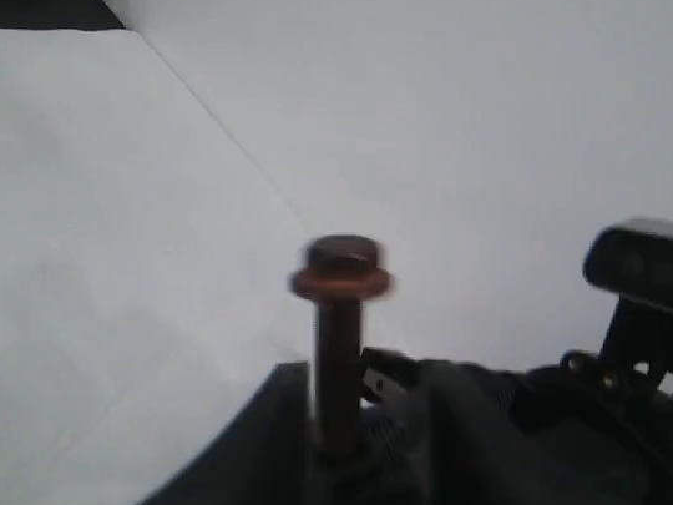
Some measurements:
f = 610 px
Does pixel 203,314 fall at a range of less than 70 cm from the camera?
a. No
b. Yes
b.

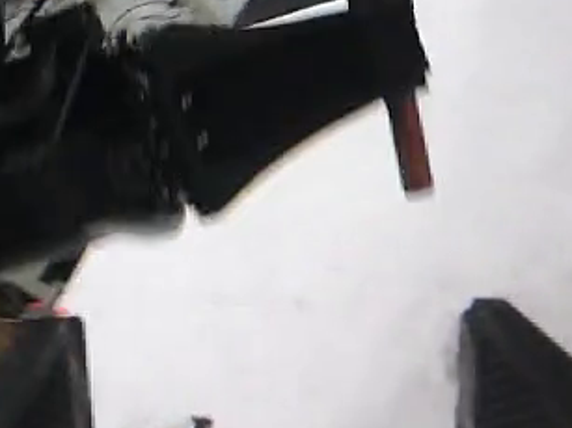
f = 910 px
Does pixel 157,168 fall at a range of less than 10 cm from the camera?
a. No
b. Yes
a.

